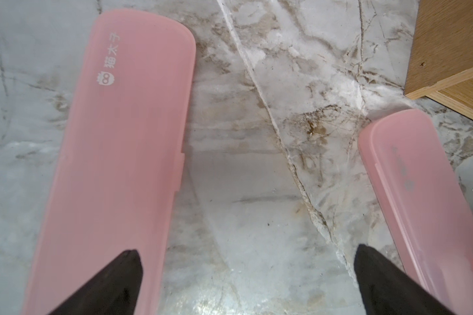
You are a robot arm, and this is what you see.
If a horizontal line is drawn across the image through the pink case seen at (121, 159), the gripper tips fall below it.
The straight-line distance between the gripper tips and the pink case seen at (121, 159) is 12.0 cm.
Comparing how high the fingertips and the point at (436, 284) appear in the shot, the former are higher.
